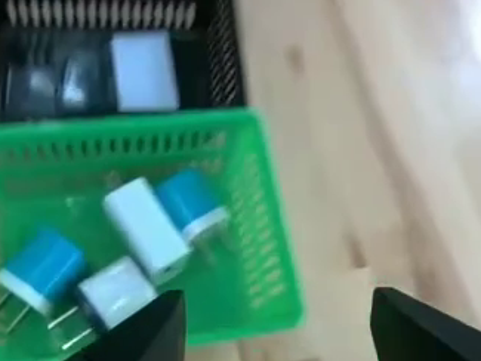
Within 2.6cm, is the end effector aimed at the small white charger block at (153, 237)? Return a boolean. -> false
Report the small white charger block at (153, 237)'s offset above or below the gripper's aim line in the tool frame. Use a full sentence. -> The TCP, moving up or down in the end effector's frame to center on the small white charger block at (153, 237), needs to go 2.9cm down.
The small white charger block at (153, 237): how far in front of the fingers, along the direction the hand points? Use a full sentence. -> Only counting the approach direction, the small white charger block at (153, 237) is forward of the fingertip plane by 12.7cm.
